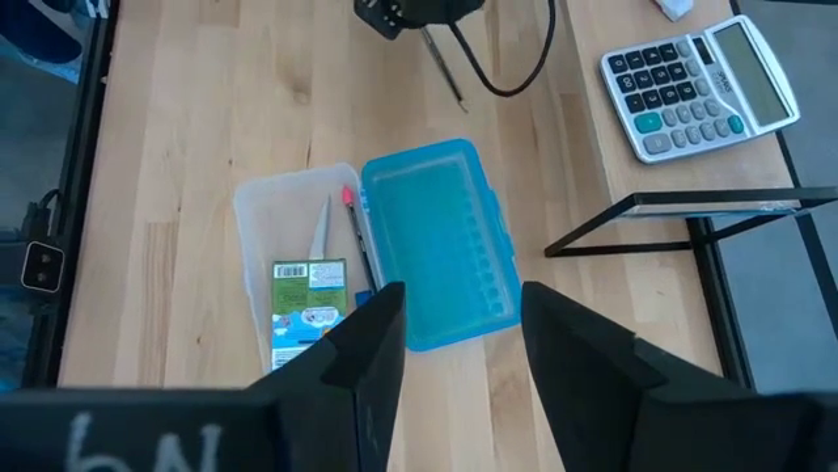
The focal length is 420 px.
Question: The crayon box at <304, 312>, left or right of the fingertips, and how much (centimetres)? Positive means right.
Answer: -12.0

Question: With respect to the gripper, is the thin red stick at <356, 243> located on the left or on the right?
Answer: left

Question: Suppose you drive the end effector forward by 10 centimeters. Would you still come up short of the crayon box at <304, 312>?
Answer: Yes.

Question: How far should the end effector advance along its axis to be level with the thin red stick at <356, 243> (centimetres)?
Answer: 34.7

